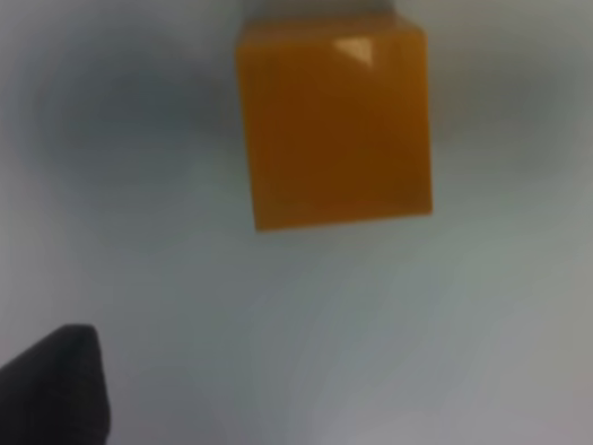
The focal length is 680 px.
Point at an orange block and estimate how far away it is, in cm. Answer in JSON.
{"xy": [334, 99], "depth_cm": 14.5}
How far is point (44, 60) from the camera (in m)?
0.176
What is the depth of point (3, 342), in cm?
19.9
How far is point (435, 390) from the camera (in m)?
0.218
